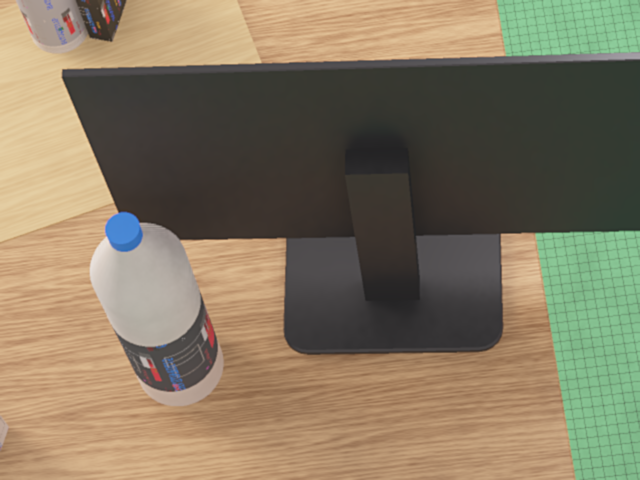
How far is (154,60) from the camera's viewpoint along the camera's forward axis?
1959mm

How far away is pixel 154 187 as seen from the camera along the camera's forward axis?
5.405ft

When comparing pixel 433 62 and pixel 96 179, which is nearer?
pixel 433 62

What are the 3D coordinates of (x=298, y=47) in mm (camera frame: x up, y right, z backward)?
(210, -23, -1953)

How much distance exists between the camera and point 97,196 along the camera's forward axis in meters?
1.89

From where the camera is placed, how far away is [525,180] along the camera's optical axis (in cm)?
162.0

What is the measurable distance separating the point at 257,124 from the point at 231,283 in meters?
0.33

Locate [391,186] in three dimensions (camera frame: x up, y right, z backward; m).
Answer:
(0.047, 0.063, -1.579)

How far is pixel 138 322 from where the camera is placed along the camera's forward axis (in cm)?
159.4

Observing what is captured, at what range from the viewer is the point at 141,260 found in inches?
60.77

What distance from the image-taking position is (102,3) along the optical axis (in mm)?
1916

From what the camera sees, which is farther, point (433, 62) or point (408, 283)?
point (408, 283)

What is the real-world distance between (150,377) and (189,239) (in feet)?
0.46

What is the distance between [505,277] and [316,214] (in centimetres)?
23.4

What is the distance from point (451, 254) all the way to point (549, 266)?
80.0 centimetres

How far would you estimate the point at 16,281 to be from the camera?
6.098 feet
